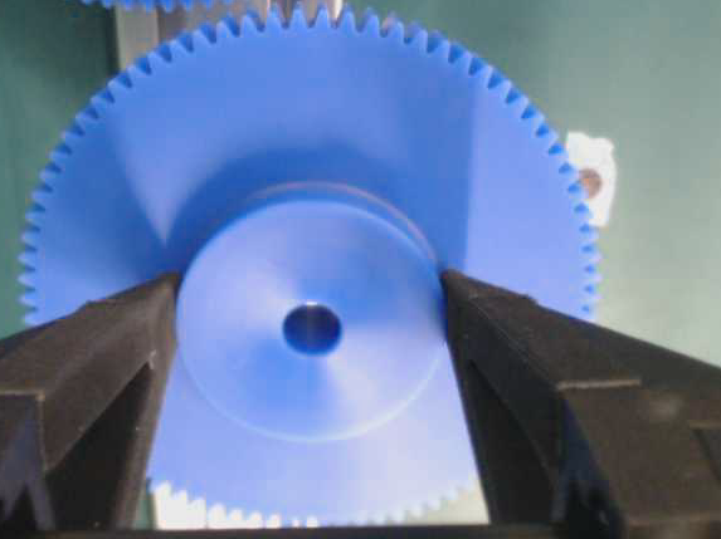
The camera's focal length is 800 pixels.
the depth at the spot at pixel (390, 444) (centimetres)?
18.2cm or so.
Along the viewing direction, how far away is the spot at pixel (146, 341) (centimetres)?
13.9cm, roughly.
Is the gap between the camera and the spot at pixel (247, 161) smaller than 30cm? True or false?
True.
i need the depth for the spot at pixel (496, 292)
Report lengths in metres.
Around 0.142m.
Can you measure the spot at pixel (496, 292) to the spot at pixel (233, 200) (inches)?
About 2.2in.
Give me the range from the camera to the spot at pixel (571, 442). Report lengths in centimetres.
9.5cm from the camera.
